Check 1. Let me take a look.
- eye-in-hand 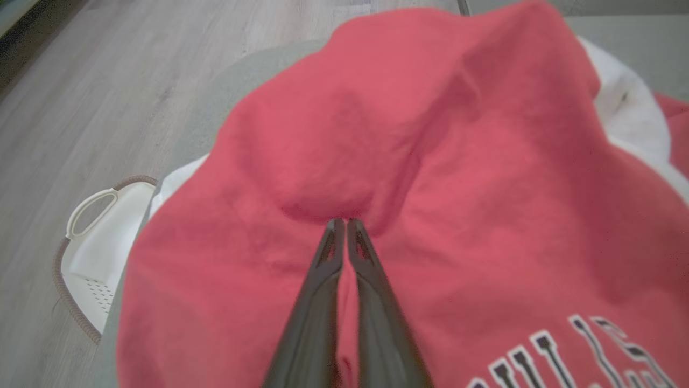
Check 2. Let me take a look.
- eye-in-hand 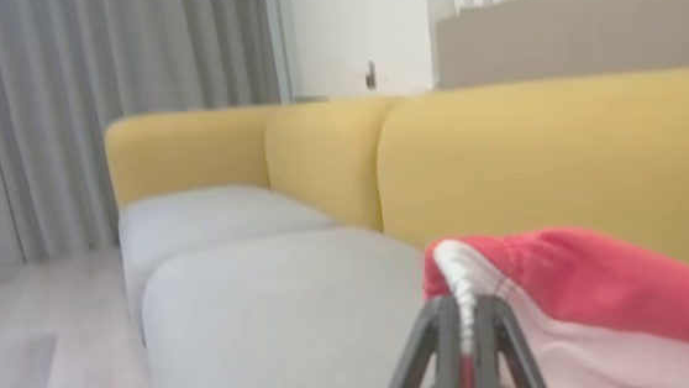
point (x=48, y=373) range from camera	1.777 m
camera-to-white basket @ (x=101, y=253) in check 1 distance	0.512 m
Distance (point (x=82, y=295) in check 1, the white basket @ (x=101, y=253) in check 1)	0.094 m
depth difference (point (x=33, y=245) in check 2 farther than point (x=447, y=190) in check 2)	2.047 m
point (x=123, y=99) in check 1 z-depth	0.855 m
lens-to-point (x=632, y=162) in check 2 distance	0.765 m
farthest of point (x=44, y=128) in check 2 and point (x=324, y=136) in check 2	point (x=44, y=128) in check 2
